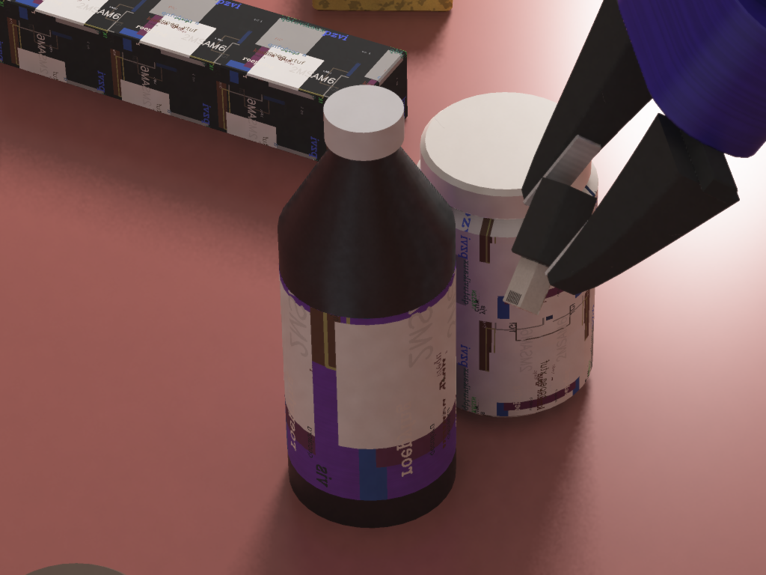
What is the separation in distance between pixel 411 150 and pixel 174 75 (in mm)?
113

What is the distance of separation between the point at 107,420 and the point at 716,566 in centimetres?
26.1

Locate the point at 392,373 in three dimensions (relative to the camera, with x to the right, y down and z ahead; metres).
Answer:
(0.004, 0.033, 1.299)

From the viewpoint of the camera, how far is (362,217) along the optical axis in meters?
1.265

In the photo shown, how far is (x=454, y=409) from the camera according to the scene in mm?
1345

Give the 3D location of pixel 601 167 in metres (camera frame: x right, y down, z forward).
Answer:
(0.098, -0.054, 1.529)

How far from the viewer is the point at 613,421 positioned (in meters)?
1.396

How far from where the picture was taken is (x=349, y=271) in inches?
49.95

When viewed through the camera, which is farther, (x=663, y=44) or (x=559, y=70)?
(x=559, y=70)

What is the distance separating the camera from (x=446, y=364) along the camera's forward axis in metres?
1.318

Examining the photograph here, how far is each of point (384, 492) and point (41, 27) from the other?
0.347 metres

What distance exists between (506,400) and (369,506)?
0.267 feet

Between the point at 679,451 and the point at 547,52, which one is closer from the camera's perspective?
the point at 679,451

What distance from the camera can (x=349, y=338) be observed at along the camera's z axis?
1.287 metres

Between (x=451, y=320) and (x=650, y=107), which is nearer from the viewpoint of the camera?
(x=451, y=320)

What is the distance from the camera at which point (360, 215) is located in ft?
4.150

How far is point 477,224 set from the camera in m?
1.333

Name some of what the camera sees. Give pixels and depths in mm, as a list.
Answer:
- bottle (369, 323): 1281 mm
